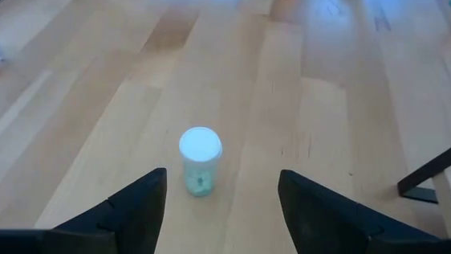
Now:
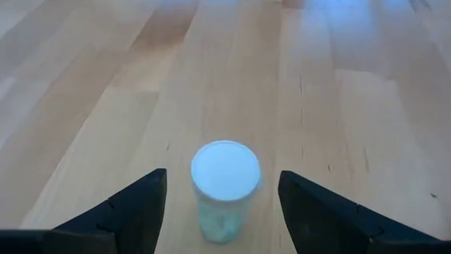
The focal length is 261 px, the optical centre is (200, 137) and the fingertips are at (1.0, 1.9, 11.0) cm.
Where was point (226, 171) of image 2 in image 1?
[200, 146]
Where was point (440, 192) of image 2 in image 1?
[356, 172]
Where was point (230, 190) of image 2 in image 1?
[202, 157]
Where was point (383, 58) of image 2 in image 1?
[342, 70]
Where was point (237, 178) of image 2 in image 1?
[206, 150]
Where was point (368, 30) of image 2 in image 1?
[336, 45]
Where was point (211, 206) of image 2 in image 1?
[193, 169]
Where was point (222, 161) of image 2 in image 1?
[198, 140]
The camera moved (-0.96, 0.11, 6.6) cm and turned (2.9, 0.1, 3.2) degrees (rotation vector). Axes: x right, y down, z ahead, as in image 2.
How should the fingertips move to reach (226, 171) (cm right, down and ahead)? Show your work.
Same point in image 1: (200, 146)
Lens distortion: small
With the camera's turn undone = (200, 146) rotated by (-2.9, -0.1, -3.2) degrees = (200, 159)
Shift in x = 200 - 226 = -26 px
Pixels from centre = 200 - 200 = 0 px
Depth = (focal length * move right - pixels from centre * move ahead) / shift = (261 * (-0.96) - 0 * 6.6) / (-26) = (-250.56 - 0) / (-26) = -250.56 / (-26) = 9.6 cm
Right of the camera = (x - centre x) * depth / focal length = (226 - 200) * 9.6 / 261 = 1.0 cm
Down from the camera = (y - centre y) * depth / focal length = (171 - 137) * 9.6 / 261 = 1.3 cm
From the fingertips = (right, down, depth) - fingertips = (1.0, 1.3, 9.6) - (1.0, 1.9, 11.0) = (0.0, -0.6, -1.4) cm
Would the fingertips close on that exact spot? maybe
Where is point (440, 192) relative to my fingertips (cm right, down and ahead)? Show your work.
Same point in image 1: (356, 172)
Lens distortion: small
With the camera's turn undone = (356, 172) rotated by (-2.9, -0.1, -3.2) degrees = (359, 177)
Shift in x = 359 - 440 = -81 px
Pixels from centre = 359 - 200 = 159 px
Depth = (focal length * move right - pixels from centre * move ahead) / shift = (261 * (-0.96) - 159 * 6.6) / (-81) = (-250.56 - 1049.4) / (-81) = -1299.96 / (-81) = 16.0 cm
Right of the camera ≈ 15.0 cm
Down from the camera ≈ 3.4 cm
From the fingertips = (right, down, depth) - fingertips = (15.0, 3.4, 16.0) - (1.0, 1.9, 11.0) = (14.0, 1.5, 5.0) cm
Would the fingertips close on that exact spot? no
